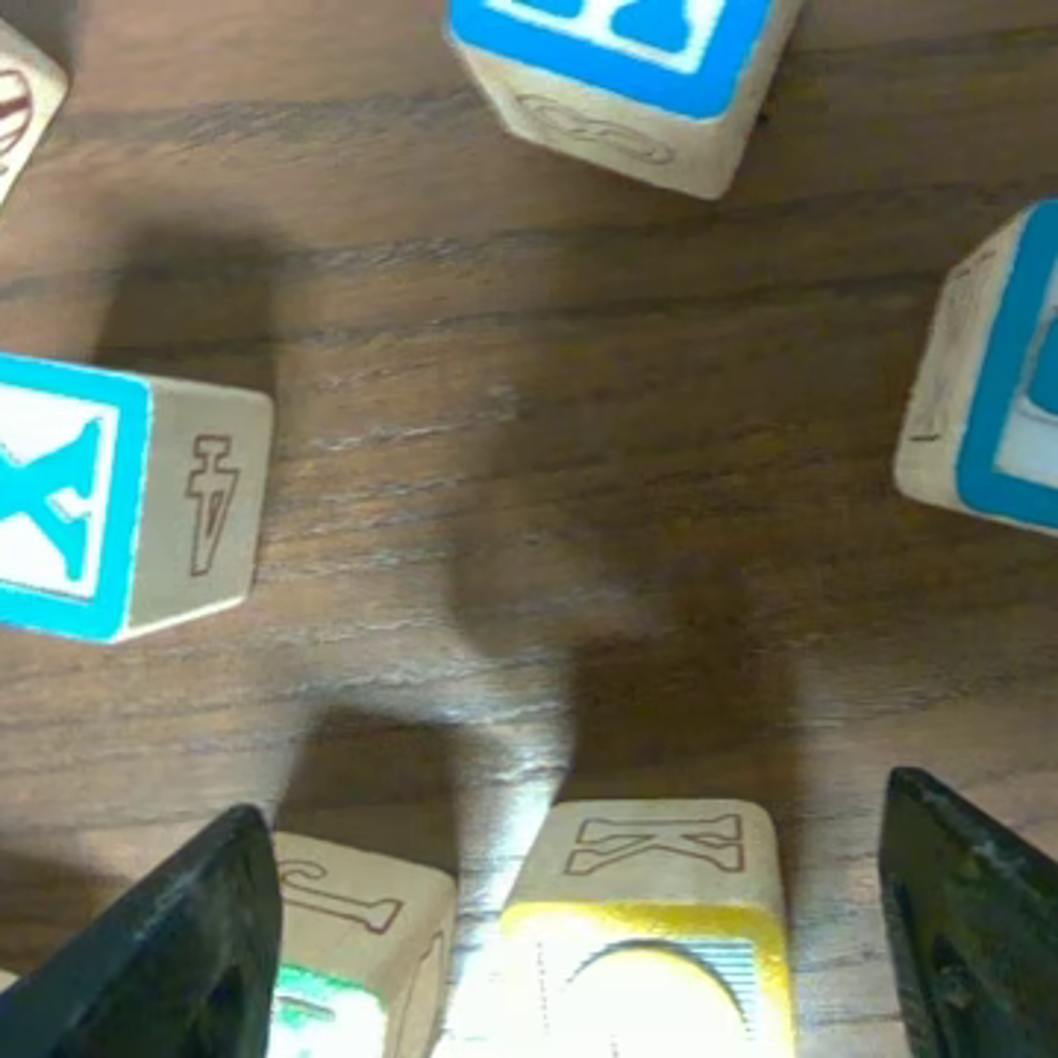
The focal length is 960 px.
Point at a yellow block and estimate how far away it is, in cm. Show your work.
Pixel: (630, 941)
Opposite edges: (501, 928), (786, 928)
Span in the image = 786 − 501 = 285 px
Actual span ≈ 3.0 cm
Distance from the camera = focal length × actual span ÷ span in the image = 960 × 3.0 ÷ 285 = 10.1 cm
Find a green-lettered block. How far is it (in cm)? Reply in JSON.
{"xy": [339, 956], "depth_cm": 11.0}
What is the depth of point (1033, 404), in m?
0.090
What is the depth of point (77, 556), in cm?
10.9
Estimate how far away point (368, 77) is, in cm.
13.2
